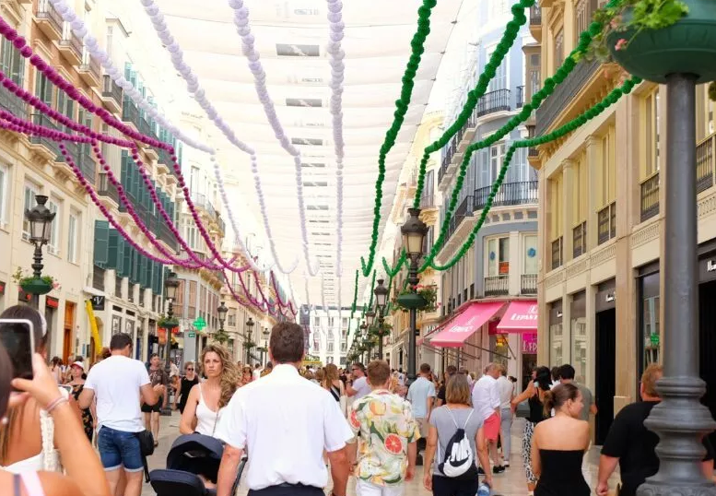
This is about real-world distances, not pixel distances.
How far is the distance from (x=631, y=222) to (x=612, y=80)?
9.77 feet

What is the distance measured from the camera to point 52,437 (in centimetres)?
368

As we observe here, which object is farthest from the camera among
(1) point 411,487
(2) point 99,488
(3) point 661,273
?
(3) point 661,273

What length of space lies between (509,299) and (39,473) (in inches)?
1565

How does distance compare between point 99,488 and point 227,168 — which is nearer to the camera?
point 99,488

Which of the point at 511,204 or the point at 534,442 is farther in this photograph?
the point at 511,204

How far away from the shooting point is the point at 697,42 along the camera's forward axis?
4.76 meters

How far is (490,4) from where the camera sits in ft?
152

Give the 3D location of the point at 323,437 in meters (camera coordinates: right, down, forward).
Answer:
(-0.19, 1.06, 5.86)

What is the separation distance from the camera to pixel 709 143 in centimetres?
1720

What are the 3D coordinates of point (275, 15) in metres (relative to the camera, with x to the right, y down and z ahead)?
(-1.18, -3.35, 15.16)

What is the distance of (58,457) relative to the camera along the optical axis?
393cm

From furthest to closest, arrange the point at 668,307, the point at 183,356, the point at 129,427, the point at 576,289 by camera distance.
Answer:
1. the point at 183,356
2. the point at 576,289
3. the point at 129,427
4. the point at 668,307

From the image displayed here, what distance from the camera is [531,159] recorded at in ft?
98.0

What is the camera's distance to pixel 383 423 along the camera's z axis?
8.56 m

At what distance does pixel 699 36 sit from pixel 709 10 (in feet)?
0.43

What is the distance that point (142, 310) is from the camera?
5169 centimetres

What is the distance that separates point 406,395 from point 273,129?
5526 millimetres

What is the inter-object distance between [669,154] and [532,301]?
3648 centimetres

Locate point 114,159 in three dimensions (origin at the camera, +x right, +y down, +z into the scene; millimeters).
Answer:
(-10178, -3682, 43766)

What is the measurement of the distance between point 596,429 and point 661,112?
297 inches

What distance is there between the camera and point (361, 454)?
8589 mm
